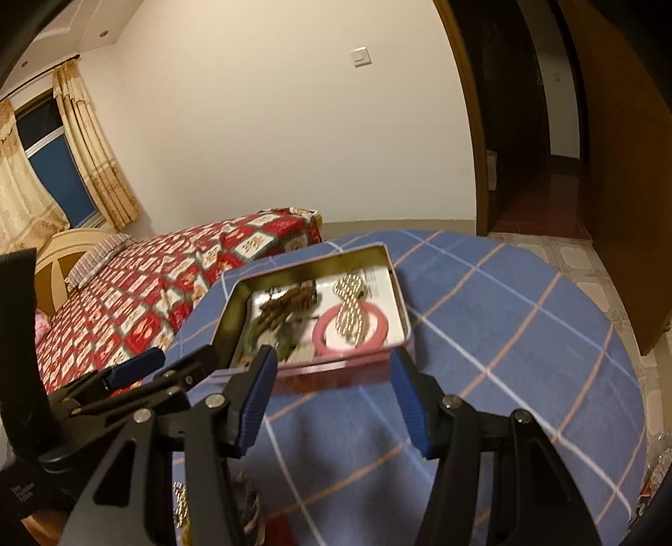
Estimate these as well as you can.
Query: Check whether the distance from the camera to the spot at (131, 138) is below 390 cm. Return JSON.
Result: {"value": true}
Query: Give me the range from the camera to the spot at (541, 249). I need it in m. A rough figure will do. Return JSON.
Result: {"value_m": 1.02}
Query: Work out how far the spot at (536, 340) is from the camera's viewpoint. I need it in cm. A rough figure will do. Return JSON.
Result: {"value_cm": 17}
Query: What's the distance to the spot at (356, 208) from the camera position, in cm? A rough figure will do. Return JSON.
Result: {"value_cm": 149}
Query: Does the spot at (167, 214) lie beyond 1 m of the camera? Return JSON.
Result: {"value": true}
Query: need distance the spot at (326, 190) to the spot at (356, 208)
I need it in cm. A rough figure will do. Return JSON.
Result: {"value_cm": 21}
